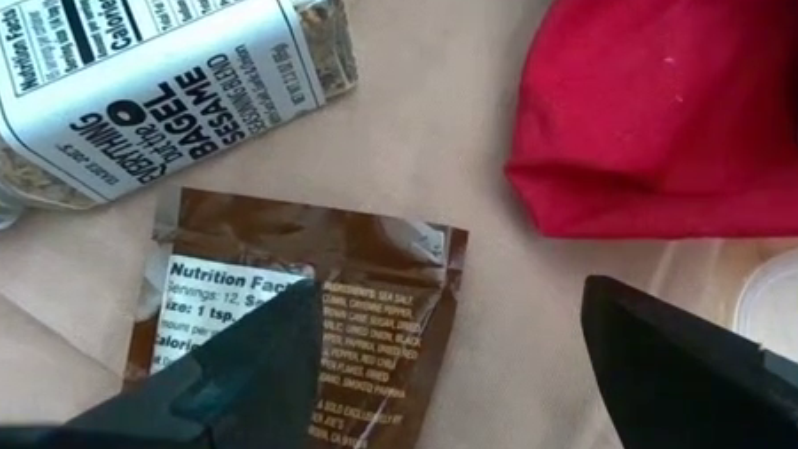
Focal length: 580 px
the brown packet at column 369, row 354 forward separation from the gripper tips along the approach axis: 0.7 in.
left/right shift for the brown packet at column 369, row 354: Left 0.7 in.
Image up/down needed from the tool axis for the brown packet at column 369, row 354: Down.
